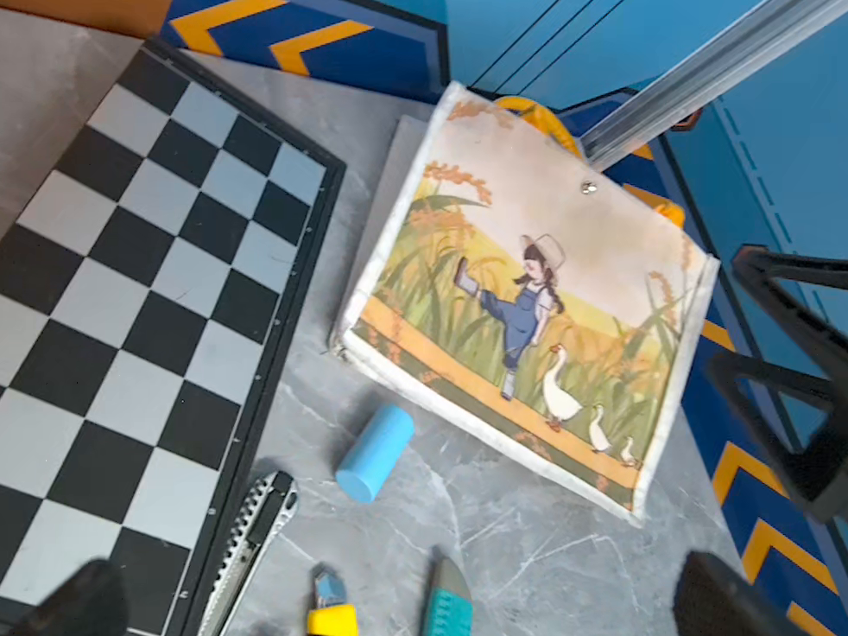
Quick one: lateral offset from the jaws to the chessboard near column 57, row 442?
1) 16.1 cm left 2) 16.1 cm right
1
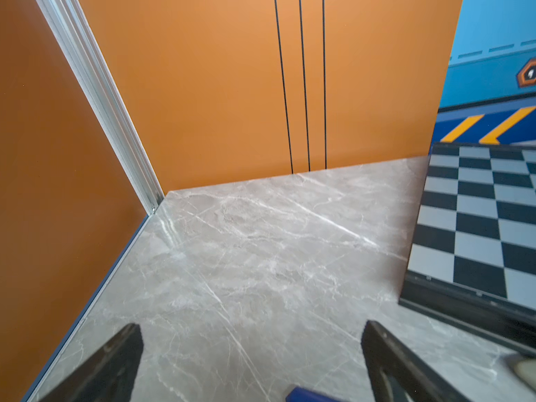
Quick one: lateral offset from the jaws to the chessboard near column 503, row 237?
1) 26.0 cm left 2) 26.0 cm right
2
